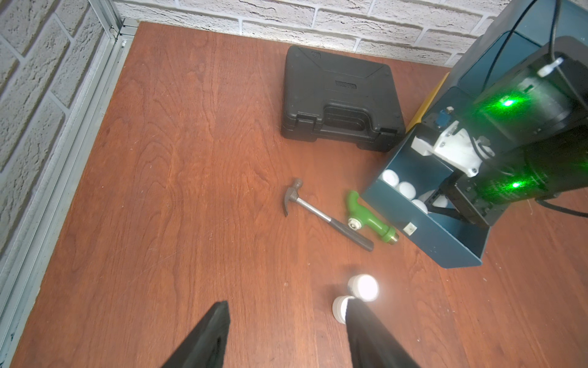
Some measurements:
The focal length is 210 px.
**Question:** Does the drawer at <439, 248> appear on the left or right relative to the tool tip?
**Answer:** Compared with the jaws, the drawer at <439, 248> is off to the right.

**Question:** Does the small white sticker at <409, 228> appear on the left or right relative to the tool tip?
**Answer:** Compared with the jaws, the small white sticker at <409, 228> is off to the right.

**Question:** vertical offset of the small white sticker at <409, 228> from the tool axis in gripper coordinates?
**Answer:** The up/down move of the end effector in its own frame that lines it up with the small white sticker at <409, 228> is 12.2 cm down.

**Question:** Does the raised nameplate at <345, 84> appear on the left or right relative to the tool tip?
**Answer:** Compared with the jaws, the raised nameplate at <345, 84> is off to the right.

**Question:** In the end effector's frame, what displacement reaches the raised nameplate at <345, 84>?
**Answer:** Using the gripper's own axes, the move from the fingertips to the raised nameplate at <345, 84> is 10.8 cm right, 7.7 cm up and 37.9 cm forward.

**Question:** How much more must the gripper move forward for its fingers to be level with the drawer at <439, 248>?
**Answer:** The drawer at <439, 248> lies ahead of the gripper tips, along the gripper axis, by 19.4 cm.

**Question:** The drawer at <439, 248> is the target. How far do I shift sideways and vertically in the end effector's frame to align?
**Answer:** The alignment correction needed for the drawer at <439, 248> in the gripper's frame is 24.2 cm right and 14.2 cm down.

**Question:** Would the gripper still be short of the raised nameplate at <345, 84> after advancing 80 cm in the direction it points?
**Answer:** No

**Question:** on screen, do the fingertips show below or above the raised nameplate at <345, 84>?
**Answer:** The fingertips appear below the raised nameplate at <345, 84> in the picture.

